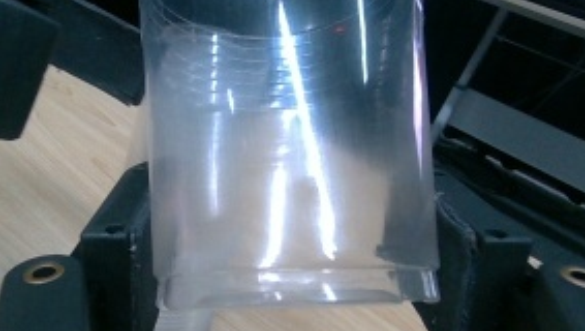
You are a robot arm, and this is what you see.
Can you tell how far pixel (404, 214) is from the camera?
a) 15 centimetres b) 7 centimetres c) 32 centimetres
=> b
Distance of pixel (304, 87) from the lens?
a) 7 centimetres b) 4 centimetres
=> a
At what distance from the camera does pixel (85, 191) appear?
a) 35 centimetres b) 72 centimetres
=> a
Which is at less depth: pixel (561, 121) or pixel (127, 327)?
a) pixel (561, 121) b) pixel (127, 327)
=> b
